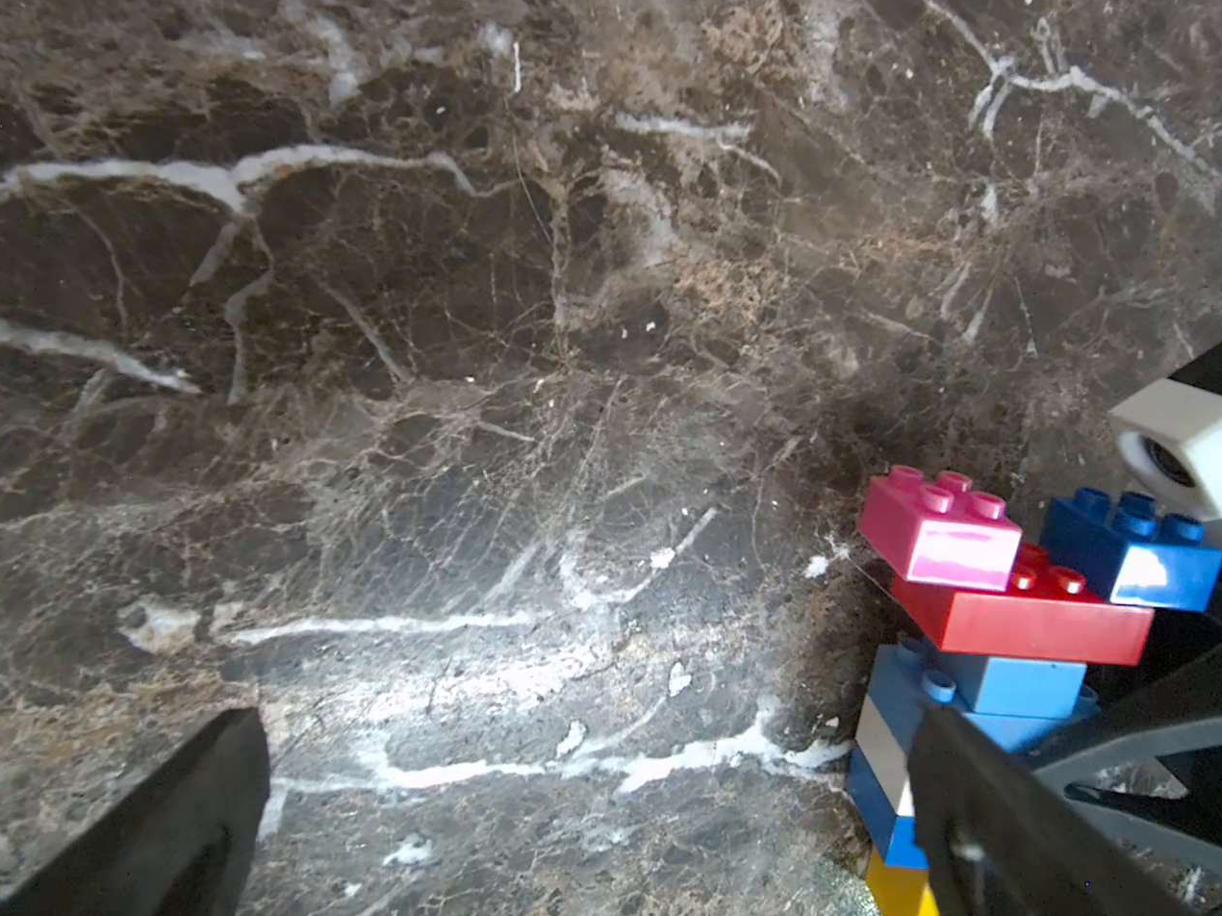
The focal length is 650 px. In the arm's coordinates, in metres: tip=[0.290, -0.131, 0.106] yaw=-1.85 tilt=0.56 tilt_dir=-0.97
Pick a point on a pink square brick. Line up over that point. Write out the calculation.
Pink square brick: pixel (937, 528)
Where the gripper would land: (461, 557)
Gap right in the picture ≈ 0.125 m
Gap up in the picture ≈ 0.008 m
Picture right, in the arm's axes = (cos(yaw), sin(yaw)) = (cos(-1.85), sin(-1.85)) = (-0.276, -0.961)
Picture up, in the arm's axes = (-sin(yaw), cos(yaw)) = (0.961, -0.276)
Move = gap right * picture right + gap up * picture up = 0.125 * (-0.276, -0.961) + 0.008 * (0.961, -0.276) = (-0.027, -0.122) m
New position = tip + move = (0.290, -0.131) + (-0.027, -0.122) = (0.263, -0.253) m
Length of the move = sqrt((-0.027)^2 + (-0.122)^2) = 0.125 m
Already lined up (within 0.02 m)? 0.125 >= 0.02, so no
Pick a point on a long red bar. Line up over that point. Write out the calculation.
Long red bar: pixel (1021, 619)
Where the gripper would land: (461, 557)
Gap right in the picture ≈ 0.154 m
Gap up in the picture ≈ -0.019 m
Picture right, in the arm's axes = (cos(yaw), sin(yaw)) = (cos(-1.85), sin(-1.85)) = (-0.276, -0.961)
Picture up, in the arm's axes = (-sin(yaw), cos(yaw)) = (0.961, -0.276)
Move = gap right * picture right + gap up * picture up = 0.154 * (-0.276, -0.961) + (-0.019) * (0.961, -0.276) = (-0.061, -0.143) m
New position = tip + move = (0.290, -0.131) + (-0.061, -0.143) = (0.229, -0.274) m
Length of the move = sqrt((-0.061)^2 + (-0.143)^2) = 0.155 m
Already lined up (within 0.02 m)? 0.155 >= 0.02, so no
